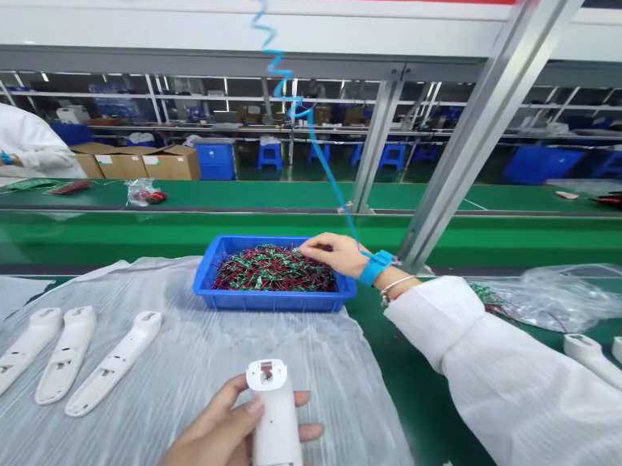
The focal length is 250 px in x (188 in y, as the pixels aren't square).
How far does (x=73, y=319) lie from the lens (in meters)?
0.337

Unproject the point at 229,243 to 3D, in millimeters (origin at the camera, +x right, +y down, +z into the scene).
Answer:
(-167, 27, 494)

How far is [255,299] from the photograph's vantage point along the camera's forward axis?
0.389 metres

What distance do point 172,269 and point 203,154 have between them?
10.594 ft

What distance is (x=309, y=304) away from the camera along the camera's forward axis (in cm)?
40.9

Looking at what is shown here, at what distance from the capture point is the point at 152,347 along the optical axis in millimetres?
327

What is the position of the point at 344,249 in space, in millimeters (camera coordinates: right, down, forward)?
(43, 29, 347)

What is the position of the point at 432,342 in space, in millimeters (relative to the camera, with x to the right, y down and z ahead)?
(121, 147, 274)

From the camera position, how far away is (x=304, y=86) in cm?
370.6

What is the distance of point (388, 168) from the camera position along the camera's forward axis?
5442 millimetres

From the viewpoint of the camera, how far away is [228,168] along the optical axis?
3.358 m

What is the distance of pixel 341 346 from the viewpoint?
36.3cm

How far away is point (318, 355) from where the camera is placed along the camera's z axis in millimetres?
348
